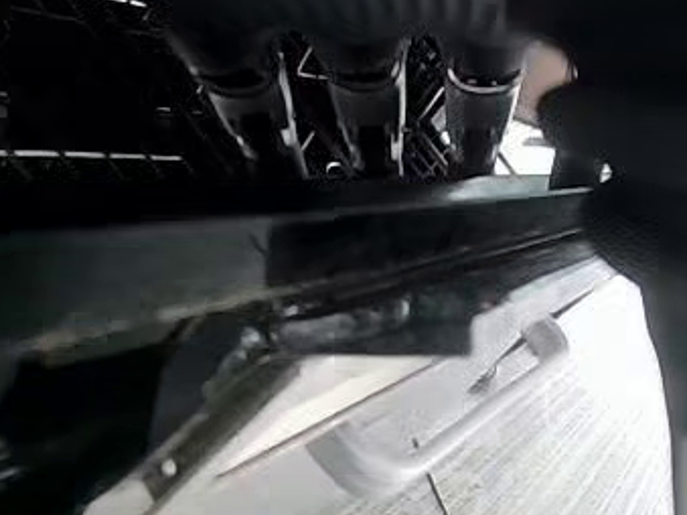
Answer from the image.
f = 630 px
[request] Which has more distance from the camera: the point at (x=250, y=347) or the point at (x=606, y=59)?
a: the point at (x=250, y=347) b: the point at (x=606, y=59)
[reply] a
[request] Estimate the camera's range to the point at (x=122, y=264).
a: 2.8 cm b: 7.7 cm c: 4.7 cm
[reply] b
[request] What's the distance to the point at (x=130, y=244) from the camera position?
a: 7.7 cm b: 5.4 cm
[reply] a
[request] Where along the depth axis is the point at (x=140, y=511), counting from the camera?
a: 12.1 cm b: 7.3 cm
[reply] a
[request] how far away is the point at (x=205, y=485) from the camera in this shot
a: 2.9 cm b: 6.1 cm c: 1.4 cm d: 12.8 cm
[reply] d
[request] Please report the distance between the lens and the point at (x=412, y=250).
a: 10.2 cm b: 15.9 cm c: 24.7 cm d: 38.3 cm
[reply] a
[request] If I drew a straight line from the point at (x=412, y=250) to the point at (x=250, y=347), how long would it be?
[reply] 2.9 cm
